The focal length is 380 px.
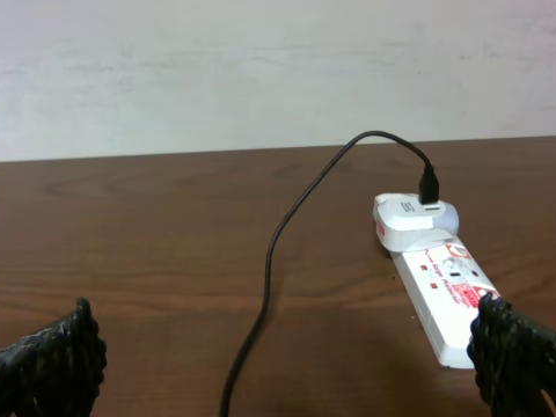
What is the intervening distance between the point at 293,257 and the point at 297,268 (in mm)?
17

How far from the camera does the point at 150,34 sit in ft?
1.71

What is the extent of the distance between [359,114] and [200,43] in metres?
0.26

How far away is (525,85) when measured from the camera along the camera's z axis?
56.7cm

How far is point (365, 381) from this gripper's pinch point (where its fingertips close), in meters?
0.19

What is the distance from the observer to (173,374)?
0.27 m

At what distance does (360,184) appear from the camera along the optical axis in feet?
1.63

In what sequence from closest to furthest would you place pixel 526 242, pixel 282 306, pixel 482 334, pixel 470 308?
pixel 482 334, pixel 470 308, pixel 282 306, pixel 526 242

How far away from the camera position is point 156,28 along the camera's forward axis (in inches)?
20.43

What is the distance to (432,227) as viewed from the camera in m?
0.32

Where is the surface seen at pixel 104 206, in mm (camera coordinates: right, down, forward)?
(-222, -2, 481)

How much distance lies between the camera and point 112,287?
351mm

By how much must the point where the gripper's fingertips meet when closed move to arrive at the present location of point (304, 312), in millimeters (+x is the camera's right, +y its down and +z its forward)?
(21, 52, 219)

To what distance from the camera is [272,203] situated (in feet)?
1.53

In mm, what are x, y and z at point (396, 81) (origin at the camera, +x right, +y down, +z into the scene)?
(179, -191, 562)

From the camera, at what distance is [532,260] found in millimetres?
354

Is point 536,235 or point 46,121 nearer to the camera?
point 536,235

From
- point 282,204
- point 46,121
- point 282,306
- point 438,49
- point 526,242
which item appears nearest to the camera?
point 282,306

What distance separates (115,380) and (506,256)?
0.36 metres

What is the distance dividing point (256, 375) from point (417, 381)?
4.37 inches

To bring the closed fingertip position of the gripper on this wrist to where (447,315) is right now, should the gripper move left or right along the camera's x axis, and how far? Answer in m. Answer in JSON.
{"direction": "right", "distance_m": 0.122}

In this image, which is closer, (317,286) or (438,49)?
(317,286)

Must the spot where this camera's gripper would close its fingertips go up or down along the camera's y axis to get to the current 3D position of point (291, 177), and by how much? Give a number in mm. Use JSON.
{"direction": "up", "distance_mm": 77}

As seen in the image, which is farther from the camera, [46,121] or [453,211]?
[46,121]

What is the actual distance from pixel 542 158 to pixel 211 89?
49.6 cm

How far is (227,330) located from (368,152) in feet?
1.26

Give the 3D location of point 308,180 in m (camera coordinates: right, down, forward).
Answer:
(0.042, -0.039, 0.515)
